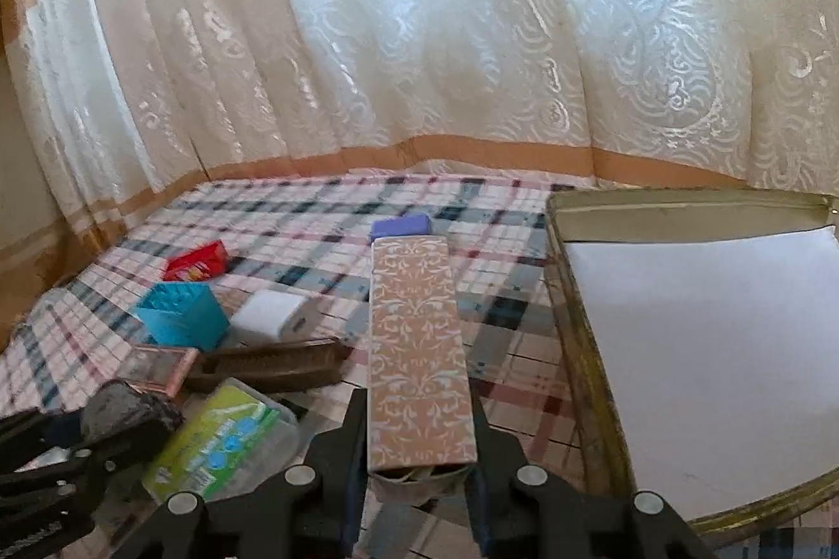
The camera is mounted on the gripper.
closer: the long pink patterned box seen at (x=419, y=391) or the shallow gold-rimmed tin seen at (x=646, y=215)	The long pink patterned box.
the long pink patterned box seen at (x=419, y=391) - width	0.9 inches.
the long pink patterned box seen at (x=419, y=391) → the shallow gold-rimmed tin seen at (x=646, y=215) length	8.4 inches.
